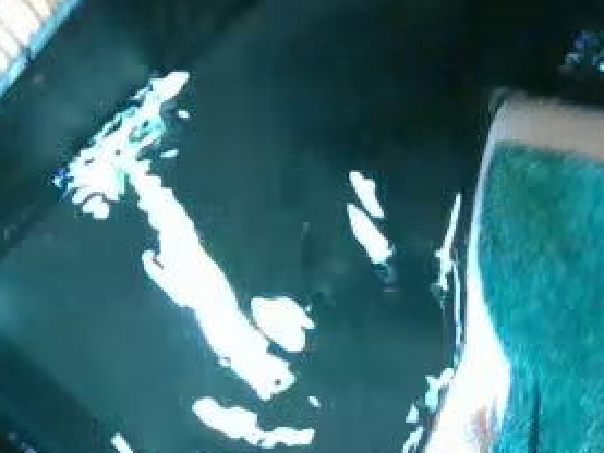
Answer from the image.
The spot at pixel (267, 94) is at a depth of 0.128 m.
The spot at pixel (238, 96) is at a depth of 0.129 m.
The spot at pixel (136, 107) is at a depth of 0.136 m.
